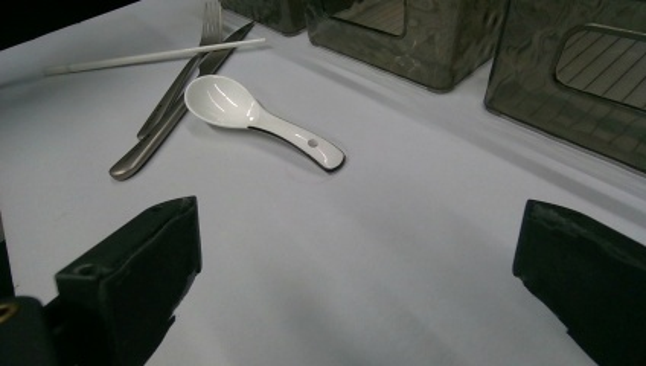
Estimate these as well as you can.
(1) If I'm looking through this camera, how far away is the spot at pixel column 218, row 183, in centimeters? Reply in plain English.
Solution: The camera is separated from the spot at pixel column 218, row 183 by 20.4 centimeters.
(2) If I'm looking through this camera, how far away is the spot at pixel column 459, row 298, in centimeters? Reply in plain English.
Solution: The camera is separated from the spot at pixel column 459, row 298 by 13.4 centimeters.
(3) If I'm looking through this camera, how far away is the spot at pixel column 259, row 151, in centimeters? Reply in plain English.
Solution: The camera is separated from the spot at pixel column 259, row 151 by 21.7 centimeters.
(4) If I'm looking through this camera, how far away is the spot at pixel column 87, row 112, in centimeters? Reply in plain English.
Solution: The camera is separated from the spot at pixel column 87, row 112 by 29.1 centimeters.
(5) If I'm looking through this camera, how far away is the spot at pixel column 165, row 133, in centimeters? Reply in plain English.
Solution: The camera is separated from the spot at pixel column 165, row 133 by 24.3 centimeters.
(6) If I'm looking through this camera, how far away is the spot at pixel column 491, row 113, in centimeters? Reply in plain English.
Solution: The camera is separated from the spot at pixel column 491, row 113 by 20.1 centimeters.
